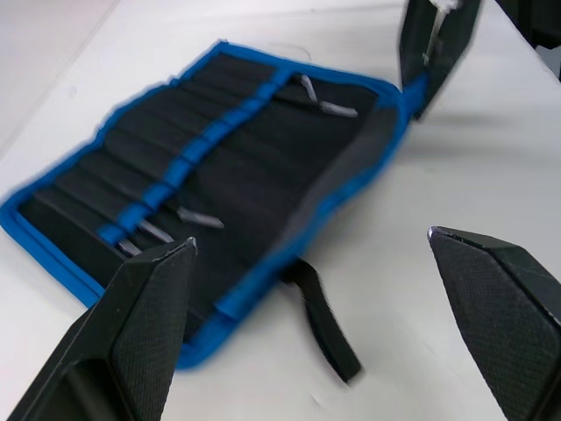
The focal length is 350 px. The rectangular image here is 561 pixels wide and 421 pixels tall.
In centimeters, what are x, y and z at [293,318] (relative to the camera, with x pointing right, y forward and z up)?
(0.6, 15.3, -4.8)

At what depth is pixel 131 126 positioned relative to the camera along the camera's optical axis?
0.244 meters

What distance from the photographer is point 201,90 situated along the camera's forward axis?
266mm

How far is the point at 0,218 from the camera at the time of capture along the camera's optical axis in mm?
201

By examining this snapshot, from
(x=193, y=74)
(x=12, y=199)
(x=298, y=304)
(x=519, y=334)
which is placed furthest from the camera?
(x=193, y=74)

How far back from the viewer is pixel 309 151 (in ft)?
0.701

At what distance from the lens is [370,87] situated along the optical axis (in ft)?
0.780

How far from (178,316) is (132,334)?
0.025 metres

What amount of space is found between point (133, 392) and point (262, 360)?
89mm

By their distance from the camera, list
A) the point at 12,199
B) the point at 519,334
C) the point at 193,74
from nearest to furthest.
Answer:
the point at 519,334 < the point at 12,199 < the point at 193,74

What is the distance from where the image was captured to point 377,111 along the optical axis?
22.2 cm

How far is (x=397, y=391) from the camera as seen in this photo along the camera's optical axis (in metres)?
0.128

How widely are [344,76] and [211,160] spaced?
11.6 cm

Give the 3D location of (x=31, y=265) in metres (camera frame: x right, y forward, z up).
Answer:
(-0.137, 0.186, -0.030)

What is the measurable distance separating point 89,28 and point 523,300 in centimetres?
44.2

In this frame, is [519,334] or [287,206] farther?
[287,206]

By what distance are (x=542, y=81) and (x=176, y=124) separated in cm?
24.8

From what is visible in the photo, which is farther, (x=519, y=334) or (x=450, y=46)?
(x=450, y=46)

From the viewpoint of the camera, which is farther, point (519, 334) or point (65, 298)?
point (65, 298)

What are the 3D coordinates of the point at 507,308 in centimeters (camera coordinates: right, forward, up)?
(4.5, 6.8, -2.0)

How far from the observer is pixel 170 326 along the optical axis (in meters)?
0.080

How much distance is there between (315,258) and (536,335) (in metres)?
0.112

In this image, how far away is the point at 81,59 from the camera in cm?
32.4
